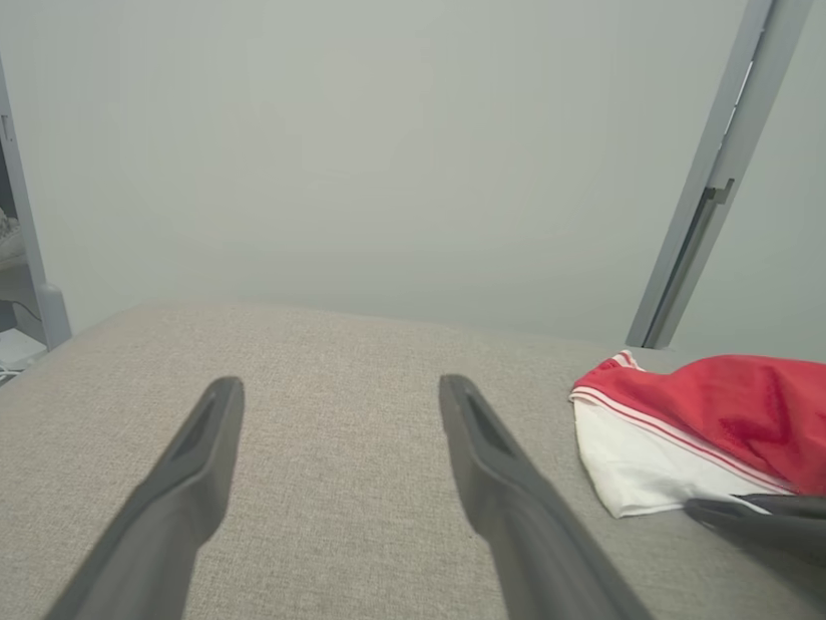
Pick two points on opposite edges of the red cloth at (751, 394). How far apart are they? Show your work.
Real span ≈ 7.0 cm
Opposite edges: (737, 459), (760, 356)
Span in pixels = √((760 - 737)² + (459 - 356)²) = 106 px
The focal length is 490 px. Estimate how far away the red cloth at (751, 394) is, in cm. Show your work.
Distance = focal length × real span / span in pixels = 490 × 7.0 / 106 = 32.4 cm
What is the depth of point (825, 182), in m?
0.63
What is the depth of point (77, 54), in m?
0.65
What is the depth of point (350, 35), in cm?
61.1
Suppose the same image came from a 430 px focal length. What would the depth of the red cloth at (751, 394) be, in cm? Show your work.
Distance = focal length × real span / span in pixels = 430 × 7.0 / 106 = 28.4 cm
